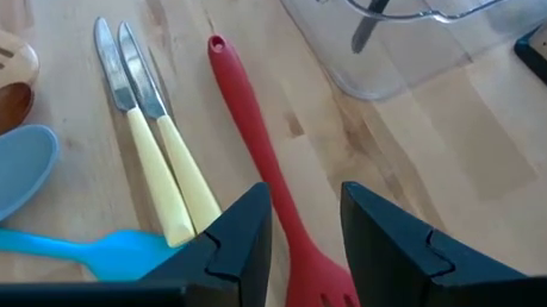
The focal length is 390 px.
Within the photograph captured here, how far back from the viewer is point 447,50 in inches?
11.85

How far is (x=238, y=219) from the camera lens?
0.263 feet

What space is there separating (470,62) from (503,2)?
2.74 inches

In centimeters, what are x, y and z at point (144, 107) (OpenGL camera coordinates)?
(-9.7, 3.5, -29.3)

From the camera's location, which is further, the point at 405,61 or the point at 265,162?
the point at 405,61

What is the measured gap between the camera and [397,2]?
321mm

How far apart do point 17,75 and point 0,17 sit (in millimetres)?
77

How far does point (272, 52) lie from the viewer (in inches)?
12.22

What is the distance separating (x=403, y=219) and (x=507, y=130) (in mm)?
241

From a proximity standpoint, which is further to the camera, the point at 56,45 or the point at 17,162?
the point at 56,45

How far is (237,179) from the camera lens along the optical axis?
0.274 m

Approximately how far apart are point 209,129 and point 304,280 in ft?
0.416

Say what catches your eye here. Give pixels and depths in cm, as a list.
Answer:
- spatula (286, 207): 26.1 cm

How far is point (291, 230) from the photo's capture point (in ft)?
0.838

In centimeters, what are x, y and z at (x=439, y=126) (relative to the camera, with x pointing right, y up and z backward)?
(12.0, 2.0, -27.9)

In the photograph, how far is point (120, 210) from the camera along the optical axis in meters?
0.272

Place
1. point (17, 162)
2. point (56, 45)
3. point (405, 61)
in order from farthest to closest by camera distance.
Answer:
1. point (56, 45)
2. point (405, 61)
3. point (17, 162)

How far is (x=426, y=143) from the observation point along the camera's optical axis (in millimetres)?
275
